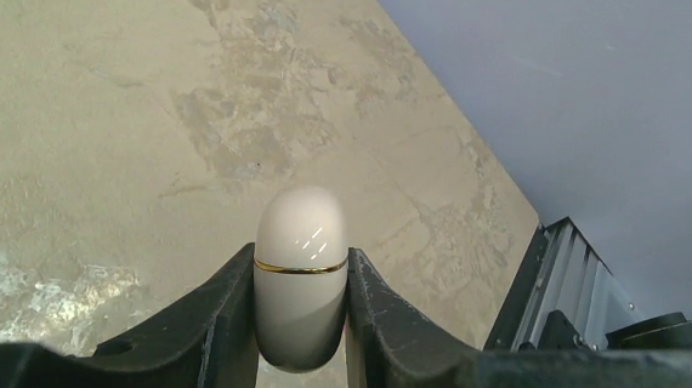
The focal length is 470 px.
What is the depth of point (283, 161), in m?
0.36
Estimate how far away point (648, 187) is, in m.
0.57
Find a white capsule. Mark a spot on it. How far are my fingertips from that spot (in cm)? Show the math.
Where the fingertips would meet: pixel (303, 259), depth ≈ 14.8 cm
White capsule: pixel (301, 249), depth ≈ 11.0 cm
Forward = object depth - fingertip depth = 11.0 - 14.8 = -3.8 cm
Right of the fingertips ≈ 0.2 cm
Down from the fingertips ≈ -0.9 cm
Total distance = √(forward² + right² + down²) = √((-3.8)² + 0.2² + (-0.9)²) = 3.9 cm
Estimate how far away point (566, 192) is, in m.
0.63
